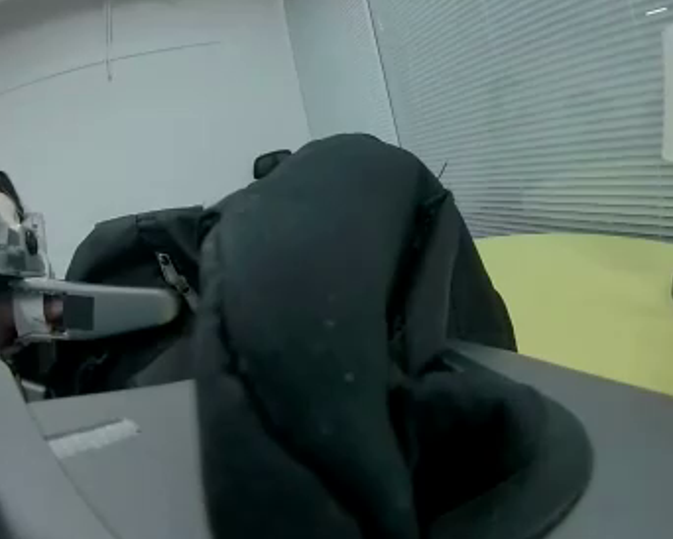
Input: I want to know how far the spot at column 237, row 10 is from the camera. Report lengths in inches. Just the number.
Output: 71.2
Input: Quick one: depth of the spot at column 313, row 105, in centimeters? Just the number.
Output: 183.7
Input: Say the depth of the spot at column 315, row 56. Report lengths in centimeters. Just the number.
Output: 155.2
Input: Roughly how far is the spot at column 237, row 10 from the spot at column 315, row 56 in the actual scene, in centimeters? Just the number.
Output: 101.8
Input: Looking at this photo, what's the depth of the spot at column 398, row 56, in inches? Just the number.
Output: 35.9
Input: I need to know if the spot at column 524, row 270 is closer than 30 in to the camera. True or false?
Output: True.
